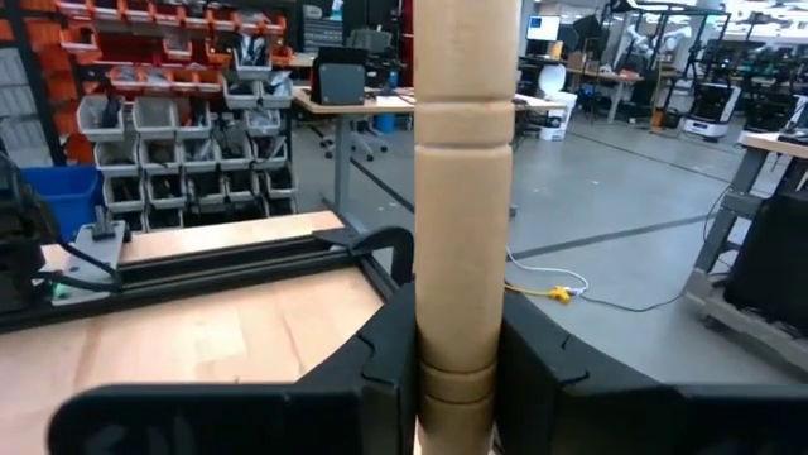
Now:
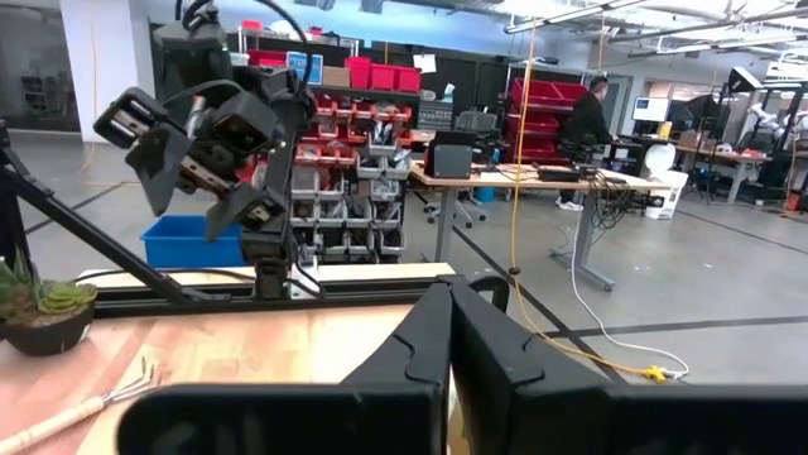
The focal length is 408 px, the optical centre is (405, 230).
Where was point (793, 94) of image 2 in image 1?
[658, 17]
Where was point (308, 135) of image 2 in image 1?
[150, 54]
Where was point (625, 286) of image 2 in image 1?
[527, 209]
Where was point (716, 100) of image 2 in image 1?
[599, 21]
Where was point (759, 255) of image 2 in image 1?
[635, 170]
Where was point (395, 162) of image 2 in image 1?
[273, 87]
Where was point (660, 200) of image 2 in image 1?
[558, 120]
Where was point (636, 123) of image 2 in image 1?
[530, 43]
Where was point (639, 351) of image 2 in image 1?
[545, 273]
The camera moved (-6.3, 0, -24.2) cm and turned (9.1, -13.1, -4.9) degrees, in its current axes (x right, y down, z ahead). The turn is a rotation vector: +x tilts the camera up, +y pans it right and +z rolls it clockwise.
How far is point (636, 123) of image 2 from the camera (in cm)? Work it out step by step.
Same point in image 1: (530, 43)
Lens distortion: small
Corrected for the turn = (530, 43) rotated by (-9.1, 13.1, 4.9) degrees = (645, 117)
Shift in x = 645 - 636 = 9 px, too small to triangulate
Depth by eye ≈ 520.2 cm
